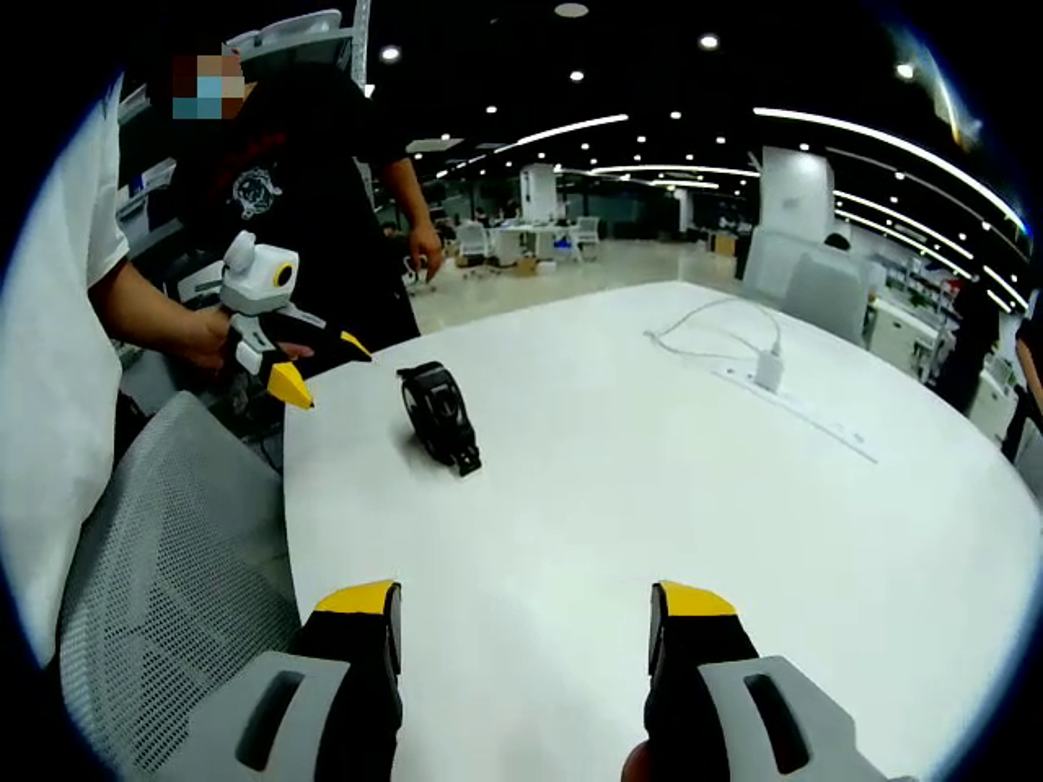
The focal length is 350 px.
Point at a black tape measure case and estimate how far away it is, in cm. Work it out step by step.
Position in the image: (432, 398)
Endpoints: (421, 365), (455, 465)
Size in pixels = √((455 - 421)² + (465 - 365)²) = 106 px
Actual size ≈ 10.2 cm
Depth = focal length × actual size / size in pixels = 350 × 10.2 / 106 = 33.7 cm
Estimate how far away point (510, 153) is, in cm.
456.2
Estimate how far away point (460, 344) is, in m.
0.56
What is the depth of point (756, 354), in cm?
47.8
